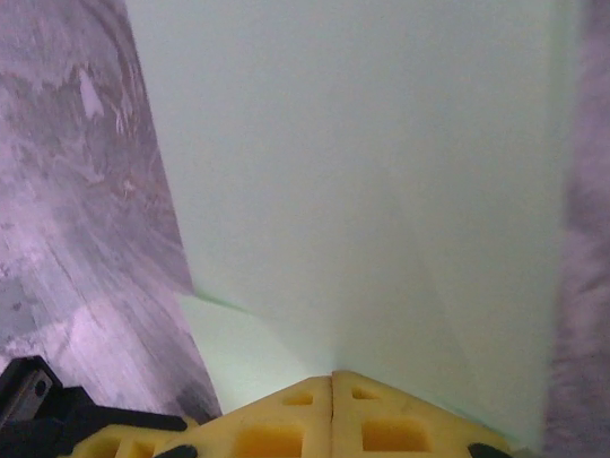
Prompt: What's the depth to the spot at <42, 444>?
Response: 14.5 cm from the camera.

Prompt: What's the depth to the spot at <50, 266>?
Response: 37.1 cm from the camera.

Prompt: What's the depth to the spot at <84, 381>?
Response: 43.1 cm from the camera.

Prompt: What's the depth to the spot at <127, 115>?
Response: 14.3 cm from the camera.

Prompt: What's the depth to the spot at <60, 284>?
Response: 35.7 cm from the camera.

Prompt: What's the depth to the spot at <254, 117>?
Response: 9.0 cm from the camera.

